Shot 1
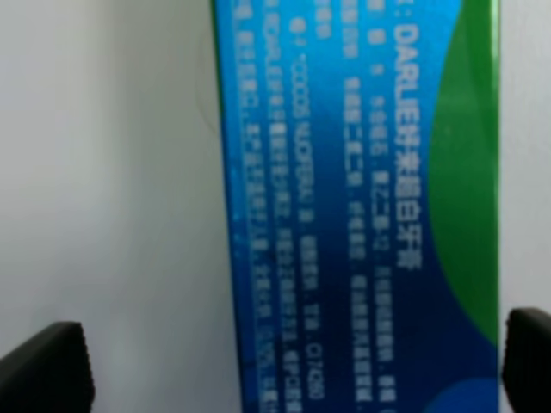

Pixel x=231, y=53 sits 7.9 centimeters from the camera.
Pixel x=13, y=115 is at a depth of 14.1 centimeters.
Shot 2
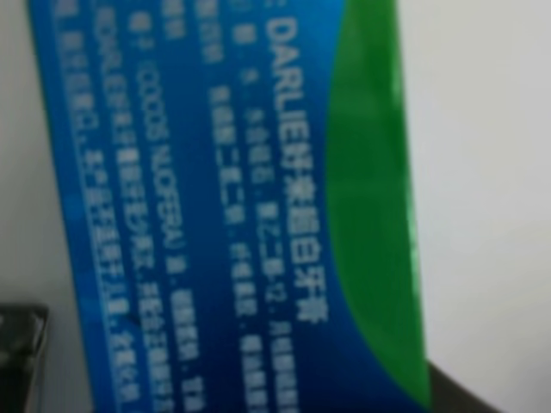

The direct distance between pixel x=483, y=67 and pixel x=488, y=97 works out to 1.2 centimeters.
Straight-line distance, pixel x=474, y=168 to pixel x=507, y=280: 5.4 centimeters.
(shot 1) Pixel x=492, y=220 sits 8.1 centimeters from the camera.
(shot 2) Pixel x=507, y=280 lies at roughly 22.9 centimeters from the camera.
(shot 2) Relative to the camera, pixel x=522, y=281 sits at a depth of 23.1 centimeters.
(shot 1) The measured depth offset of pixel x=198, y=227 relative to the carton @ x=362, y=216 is 6.1 centimeters.
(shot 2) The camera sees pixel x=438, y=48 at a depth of 19.3 centimeters.
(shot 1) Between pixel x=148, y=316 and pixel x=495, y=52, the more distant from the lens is pixel x=148, y=316.
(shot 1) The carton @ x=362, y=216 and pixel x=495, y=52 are 3.1 centimeters apart.
